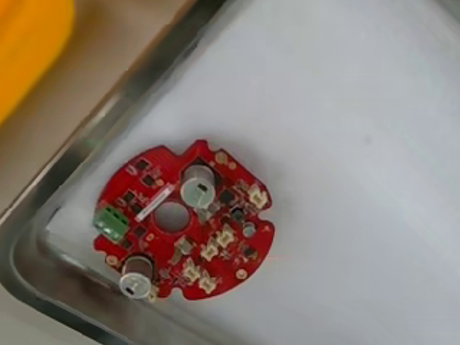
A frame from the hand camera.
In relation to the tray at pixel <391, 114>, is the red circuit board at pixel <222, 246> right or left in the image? left
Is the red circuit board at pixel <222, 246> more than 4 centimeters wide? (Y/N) Y.
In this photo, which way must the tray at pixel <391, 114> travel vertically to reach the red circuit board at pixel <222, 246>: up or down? down
